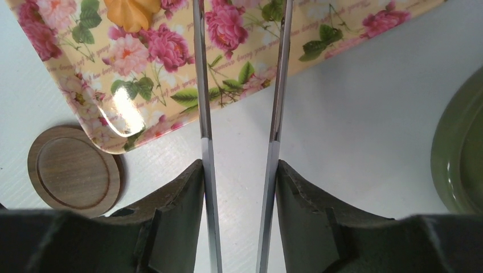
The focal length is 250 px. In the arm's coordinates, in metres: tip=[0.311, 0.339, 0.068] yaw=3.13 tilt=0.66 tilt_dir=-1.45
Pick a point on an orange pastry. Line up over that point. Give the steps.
Orange pastry: pixel (130, 12)
Where the gripper would land: (248, 140)
Offset right in the image ≈ -0.085 m
Offset up in the image ≈ 0.096 m
Image right, in the arm's axes = (cos(yaw), sin(yaw)) = (cos(3.13), sin(3.13)) = (-1.000, 0.012)
Image up, in the arm's axes = (-sin(yaw), cos(yaw)) = (-0.012, -1.000)
Move = offset right × image right + offset up × image up = -0.085 × (-1.000, 0.012) + 0.096 × (-0.012, -1.000) = (0.084, -0.097) m
New position = tip + move = (0.311, 0.339) + (0.084, -0.097) = (0.395, 0.242) m
Length of the move = √(0.084² + (-0.097)²) = 0.128 m
Lined up to begin with (within 0.02 m)? 0.128 ≥ 0.02, so no
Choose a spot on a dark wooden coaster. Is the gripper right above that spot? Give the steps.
Dark wooden coaster: pixel (73, 170)
Where the gripper would land: (248, 140)
Offset right in the image ≈ -0.158 m
Offset up in the image ≈ -0.031 m
Image right, in the arm's axes = (cos(yaw), sin(yaw)) = (cos(3.13), sin(3.13)) = (-1.000, 0.012)
Image up, in the arm's axes = (-sin(yaw), cos(yaw)) = (-0.012, -1.000)
Move = offset right × image right + offset up × image up = -0.158 × (-1.000, 0.012) + (-0.031) × (-0.012, -1.000) = (0.158, 0.029) m
New position = tip + move = (0.311, 0.339) + (0.158, 0.029) = (0.469, 0.368) m
Length of the move = √(0.158² + 0.029²) = 0.161 m
Lined up (within 0.02 m)? 0.161 ≥ 0.02, so no
